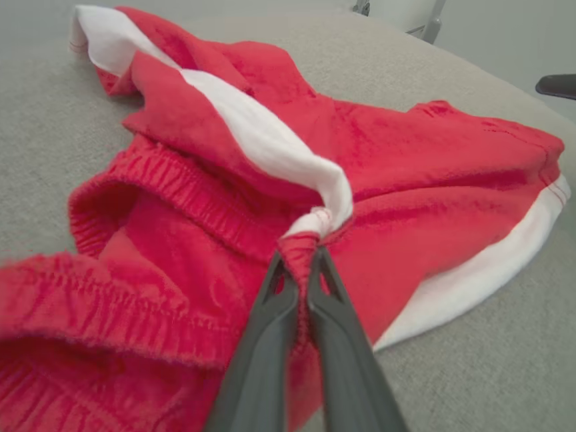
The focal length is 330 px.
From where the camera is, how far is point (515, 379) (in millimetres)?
145

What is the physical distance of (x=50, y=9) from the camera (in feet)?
1.783

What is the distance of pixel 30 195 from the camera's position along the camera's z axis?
0.549ft

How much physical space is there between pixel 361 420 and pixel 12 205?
184 millimetres

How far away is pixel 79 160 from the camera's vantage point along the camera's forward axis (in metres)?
0.191

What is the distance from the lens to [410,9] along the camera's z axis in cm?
115.8

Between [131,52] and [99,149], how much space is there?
0.062 metres

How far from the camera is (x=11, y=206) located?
160mm

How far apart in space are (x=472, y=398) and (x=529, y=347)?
0.050 m

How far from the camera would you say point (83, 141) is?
0.667 feet

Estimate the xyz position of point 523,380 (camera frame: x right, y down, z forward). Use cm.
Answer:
(11.5, 8.0, 14.5)

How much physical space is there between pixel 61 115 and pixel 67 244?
11.5 cm

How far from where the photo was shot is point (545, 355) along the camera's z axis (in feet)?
0.509

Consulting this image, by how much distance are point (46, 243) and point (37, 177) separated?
49mm

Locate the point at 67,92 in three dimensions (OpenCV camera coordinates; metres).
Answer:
(-0.157, -0.089, 0.242)

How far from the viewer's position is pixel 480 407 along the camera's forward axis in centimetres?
13.3

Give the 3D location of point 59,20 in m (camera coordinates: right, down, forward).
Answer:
(-0.381, -0.328, 0.562)
